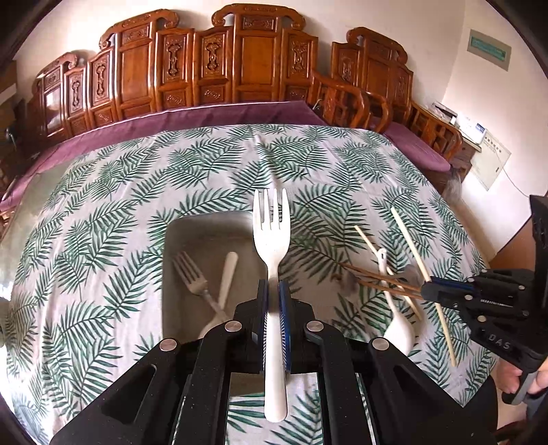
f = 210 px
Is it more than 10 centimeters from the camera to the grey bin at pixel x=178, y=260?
Yep
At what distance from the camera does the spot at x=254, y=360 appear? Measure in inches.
2.6 inches
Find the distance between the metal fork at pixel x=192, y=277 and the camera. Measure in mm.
253 millimeters
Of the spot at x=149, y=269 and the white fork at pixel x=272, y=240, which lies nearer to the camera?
The white fork at pixel x=272, y=240
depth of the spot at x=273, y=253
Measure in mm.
145 millimeters
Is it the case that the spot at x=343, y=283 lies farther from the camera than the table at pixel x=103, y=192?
Nope
